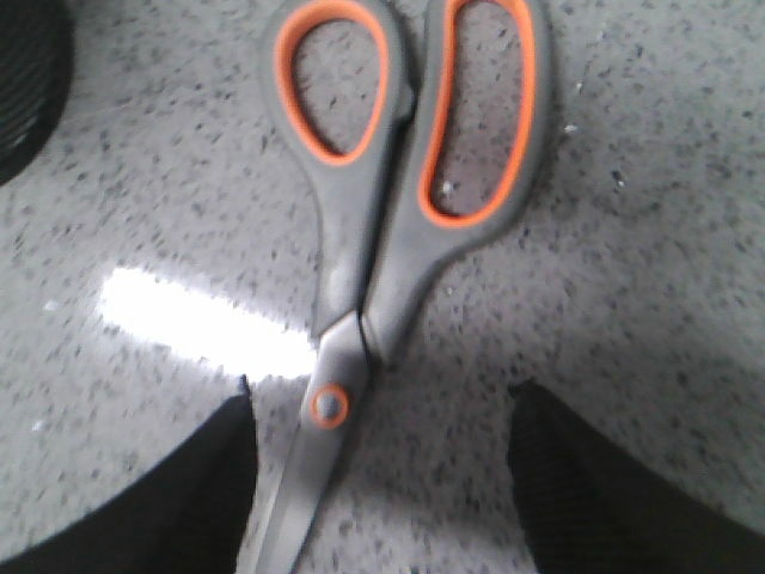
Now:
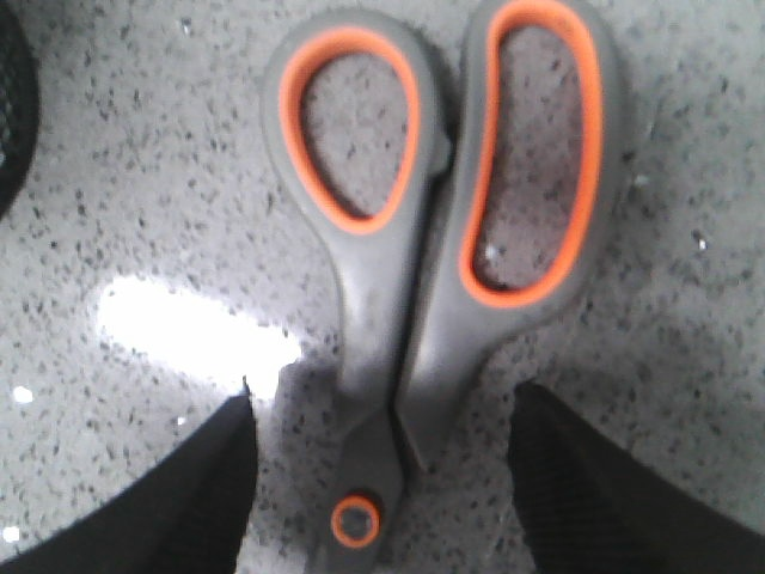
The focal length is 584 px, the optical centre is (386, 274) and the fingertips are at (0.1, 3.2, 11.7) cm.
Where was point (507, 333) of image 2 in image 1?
[456, 249]
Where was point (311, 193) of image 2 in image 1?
[298, 131]
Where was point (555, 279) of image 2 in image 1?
[496, 204]
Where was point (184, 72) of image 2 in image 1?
[196, 33]
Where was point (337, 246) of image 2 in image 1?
[318, 176]
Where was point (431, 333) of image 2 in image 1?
[393, 249]
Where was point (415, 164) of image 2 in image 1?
[383, 109]
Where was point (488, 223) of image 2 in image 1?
[445, 162]
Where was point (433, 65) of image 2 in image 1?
[401, 29]
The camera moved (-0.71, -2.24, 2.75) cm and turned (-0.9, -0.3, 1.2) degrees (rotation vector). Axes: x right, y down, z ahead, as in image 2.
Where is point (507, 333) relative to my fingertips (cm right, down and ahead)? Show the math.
In image 1: (456, 249)
Lens distortion: small
Without the rotation = (456, 249) rotated by (0.9, 0.3, -1.2) degrees = (459, 238)
Parallax in y = 238 - 333 = -95 px
Pixels from centre = 238 - 274 = -36 px
Depth = (focal length * move down - pixels from centre * move ahead) / parallax = (584 * (-2.24) - (-36) * 2.75) / (-95) = (-1308.16 - (-99)) / (-95) = -1209.16 / (-95) = 12.7 cm
Right of the camera = (x - centre x) * depth / focal length = (507 - 386) * 12.7 / 584 = 2.6 cm
Down from the camera = (y - centre y) * depth / focal length = (333 - 274) * 12.7 / 584 = 1.3 cm
From the fingertips = (right, down, depth) - fingertips = (2.6, 1.3, 12.7) - (0.1, 3.2, 11.7) = (2.5, -1.9, 1.0) cm
Between the fingers? no
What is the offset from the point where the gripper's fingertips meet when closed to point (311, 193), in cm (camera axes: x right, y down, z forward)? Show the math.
In image 1: (298, 131)
Lens distortion: small
Without the rotation = (298, 131) rotated by (0.9, 0.3, -1.2) degrees = (298, 123)
Parallax in y = 123 - 193 = -70 px
Pixels from centre = 123 - 274 = -151 px
Depth = (focal length * move down - pixels from centre * move ahead) / parallax = (584 * (-2.24) - (-151) * 2.75) / (-70) = (-1308.16 - (-415.25)) / (-70) = -892.91 / (-70) = 12.8 cm
Right of the camera = (x - centre x) * depth / focal length = (311 - 386) * 12.8 / 584 = -1.6 cm
Down from the camera = (y - centre y) * depth / focal length = (193 - 274) * 12.8 / 584 = -1.8 cm
From the fingertips = (right, down, depth) - fingertips = (-1.6, -1.8, 12.8) - (0.1, 3.2, 11.7) = (-1.7, -5.0, 1.1) cm
Between the fingers? no
